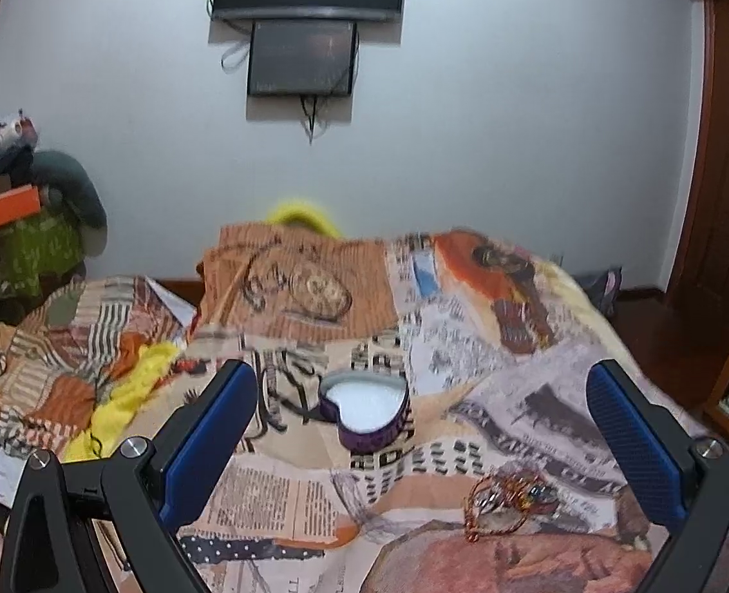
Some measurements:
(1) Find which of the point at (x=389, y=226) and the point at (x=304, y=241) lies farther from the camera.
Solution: point at (x=389, y=226)
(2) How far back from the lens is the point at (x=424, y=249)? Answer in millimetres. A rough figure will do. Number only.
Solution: 977
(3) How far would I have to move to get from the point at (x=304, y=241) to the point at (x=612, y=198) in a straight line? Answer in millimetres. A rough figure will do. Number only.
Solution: 1639
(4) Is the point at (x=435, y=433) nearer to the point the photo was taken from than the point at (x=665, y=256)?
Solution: yes
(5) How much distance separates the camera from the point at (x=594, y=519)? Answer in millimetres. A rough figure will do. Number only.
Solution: 224
